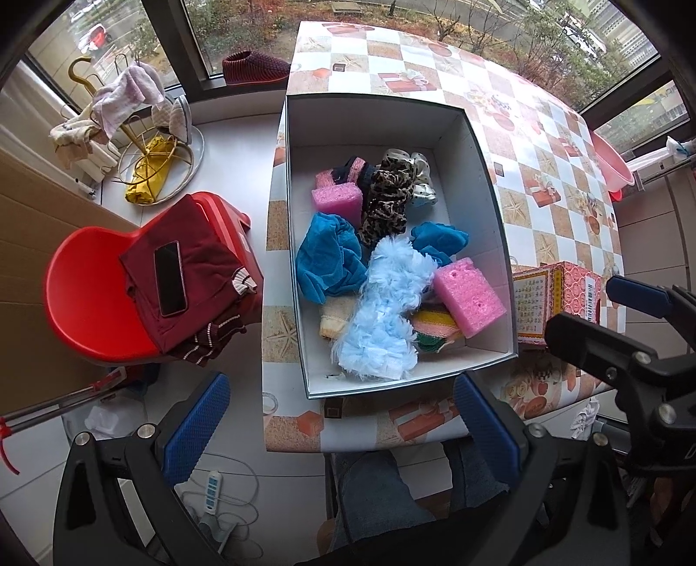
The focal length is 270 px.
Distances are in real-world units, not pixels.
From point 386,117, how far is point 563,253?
37.3cm

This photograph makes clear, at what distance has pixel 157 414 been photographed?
761 mm

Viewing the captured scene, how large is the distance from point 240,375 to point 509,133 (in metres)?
0.964

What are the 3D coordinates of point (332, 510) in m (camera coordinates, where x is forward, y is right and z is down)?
(0.504, -0.022, 0.522)

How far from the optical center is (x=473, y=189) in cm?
25.9

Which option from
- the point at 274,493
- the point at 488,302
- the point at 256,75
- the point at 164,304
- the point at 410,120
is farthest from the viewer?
the point at 274,493

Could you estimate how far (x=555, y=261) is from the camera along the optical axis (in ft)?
1.109

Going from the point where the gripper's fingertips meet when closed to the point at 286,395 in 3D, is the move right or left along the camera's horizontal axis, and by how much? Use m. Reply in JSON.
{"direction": "left", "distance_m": 0.061}

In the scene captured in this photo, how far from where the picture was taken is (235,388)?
0.804m

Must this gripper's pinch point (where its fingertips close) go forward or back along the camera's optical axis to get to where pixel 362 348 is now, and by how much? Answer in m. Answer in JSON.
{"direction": "forward", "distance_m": 0.084}

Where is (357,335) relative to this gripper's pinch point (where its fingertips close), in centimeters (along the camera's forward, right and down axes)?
(8.7, 1.3, -0.3)

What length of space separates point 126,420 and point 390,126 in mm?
1092

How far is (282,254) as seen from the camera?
11.49 inches

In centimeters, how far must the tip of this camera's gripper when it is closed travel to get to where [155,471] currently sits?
9.7

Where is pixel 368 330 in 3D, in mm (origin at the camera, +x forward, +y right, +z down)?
(219, 22, 28)

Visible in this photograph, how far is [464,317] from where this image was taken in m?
0.220

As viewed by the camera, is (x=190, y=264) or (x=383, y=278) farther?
(x=190, y=264)

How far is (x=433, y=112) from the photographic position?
0.239 meters

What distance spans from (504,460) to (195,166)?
1.114 meters

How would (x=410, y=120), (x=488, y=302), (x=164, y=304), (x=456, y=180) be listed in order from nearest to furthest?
(x=488, y=302) → (x=410, y=120) → (x=456, y=180) → (x=164, y=304)

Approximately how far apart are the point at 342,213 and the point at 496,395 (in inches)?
12.05

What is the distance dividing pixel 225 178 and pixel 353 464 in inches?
38.50

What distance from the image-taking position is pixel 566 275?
17.3 cm

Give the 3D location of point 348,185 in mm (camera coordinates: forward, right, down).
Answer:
(238, 7, -105)

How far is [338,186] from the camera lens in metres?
0.237

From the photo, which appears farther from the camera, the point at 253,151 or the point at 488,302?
the point at 253,151
